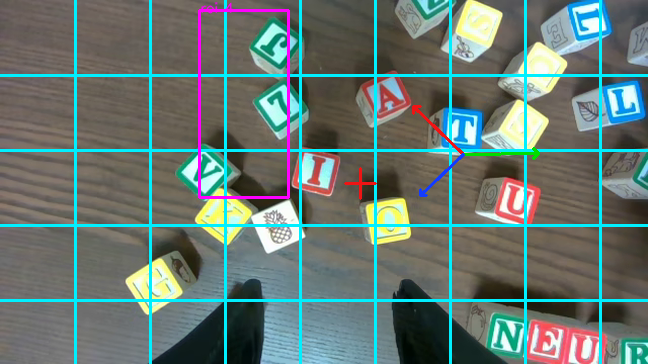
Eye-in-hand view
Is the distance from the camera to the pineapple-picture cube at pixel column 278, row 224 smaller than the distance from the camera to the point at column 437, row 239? yes
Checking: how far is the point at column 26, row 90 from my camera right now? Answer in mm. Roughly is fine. 258 mm
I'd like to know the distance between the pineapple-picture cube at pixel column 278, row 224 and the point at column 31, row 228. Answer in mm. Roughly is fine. 198 mm
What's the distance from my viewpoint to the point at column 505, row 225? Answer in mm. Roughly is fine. 273 mm
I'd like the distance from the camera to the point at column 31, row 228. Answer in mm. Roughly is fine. 254 mm
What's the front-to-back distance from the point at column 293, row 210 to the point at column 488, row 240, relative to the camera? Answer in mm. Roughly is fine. 37 mm
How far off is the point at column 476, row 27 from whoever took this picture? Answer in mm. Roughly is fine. 246 mm
